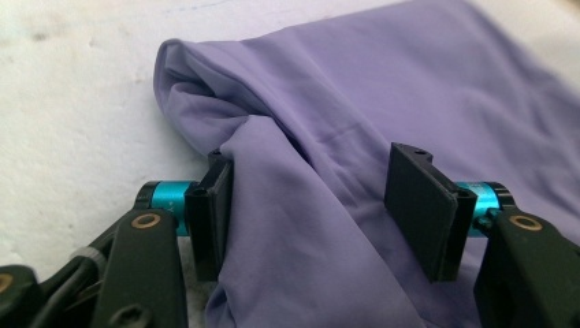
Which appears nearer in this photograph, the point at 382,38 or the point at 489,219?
the point at 489,219

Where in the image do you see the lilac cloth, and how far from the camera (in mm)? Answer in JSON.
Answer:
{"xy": [412, 89], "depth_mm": 156}

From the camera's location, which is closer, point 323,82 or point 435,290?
point 435,290

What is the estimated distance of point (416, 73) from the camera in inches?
6.46

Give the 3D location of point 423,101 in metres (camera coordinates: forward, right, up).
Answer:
(0.153, 0.069, 0.032)

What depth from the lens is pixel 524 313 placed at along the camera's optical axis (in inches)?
2.06

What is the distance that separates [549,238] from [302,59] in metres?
0.107

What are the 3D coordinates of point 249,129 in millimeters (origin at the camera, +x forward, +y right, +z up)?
(91, -12, 11)

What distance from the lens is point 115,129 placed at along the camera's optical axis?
0.111m

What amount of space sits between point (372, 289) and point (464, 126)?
0.114 metres

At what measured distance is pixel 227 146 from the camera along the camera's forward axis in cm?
8.7

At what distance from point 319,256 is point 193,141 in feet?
0.176

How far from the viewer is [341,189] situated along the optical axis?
0.331ft

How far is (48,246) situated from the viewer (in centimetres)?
8.7

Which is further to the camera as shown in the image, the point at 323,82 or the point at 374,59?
the point at 374,59

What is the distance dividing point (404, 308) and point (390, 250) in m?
0.020

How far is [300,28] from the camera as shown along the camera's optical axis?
0.514ft

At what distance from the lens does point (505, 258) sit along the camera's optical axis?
0.200ft
